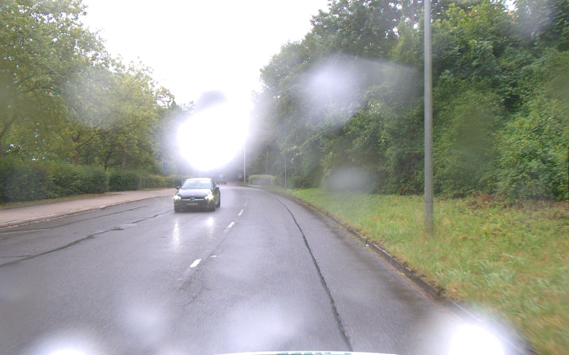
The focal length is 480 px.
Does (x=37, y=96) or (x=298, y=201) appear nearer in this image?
(x=37, y=96)

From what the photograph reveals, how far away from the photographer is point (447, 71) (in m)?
19.2

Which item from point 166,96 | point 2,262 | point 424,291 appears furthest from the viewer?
point 166,96

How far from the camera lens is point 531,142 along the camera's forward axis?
13.5 metres

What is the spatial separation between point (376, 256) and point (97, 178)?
103 feet

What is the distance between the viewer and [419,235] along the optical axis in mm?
9679

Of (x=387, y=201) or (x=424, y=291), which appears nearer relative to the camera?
(x=424, y=291)

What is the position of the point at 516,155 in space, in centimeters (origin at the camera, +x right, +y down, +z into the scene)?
(639, -51, 1348)

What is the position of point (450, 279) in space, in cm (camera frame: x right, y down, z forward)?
(204, 127, 608)

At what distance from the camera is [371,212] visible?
14.6 meters

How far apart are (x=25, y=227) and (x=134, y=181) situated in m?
31.8

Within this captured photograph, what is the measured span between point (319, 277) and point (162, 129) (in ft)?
138

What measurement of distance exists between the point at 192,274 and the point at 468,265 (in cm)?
397

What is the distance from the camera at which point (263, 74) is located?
5081 centimetres

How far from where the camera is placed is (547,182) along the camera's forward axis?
12.3m

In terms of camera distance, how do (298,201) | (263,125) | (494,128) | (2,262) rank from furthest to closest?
(263,125), (298,201), (494,128), (2,262)

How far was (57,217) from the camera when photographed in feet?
64.3

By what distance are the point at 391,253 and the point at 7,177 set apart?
893 inches

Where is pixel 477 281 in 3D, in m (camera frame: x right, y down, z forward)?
(2.26, 1.22, 5.73)

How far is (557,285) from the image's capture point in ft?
16.8

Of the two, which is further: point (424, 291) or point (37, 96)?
point (37, 96)

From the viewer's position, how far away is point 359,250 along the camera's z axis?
9.94m

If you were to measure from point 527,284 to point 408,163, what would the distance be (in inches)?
736
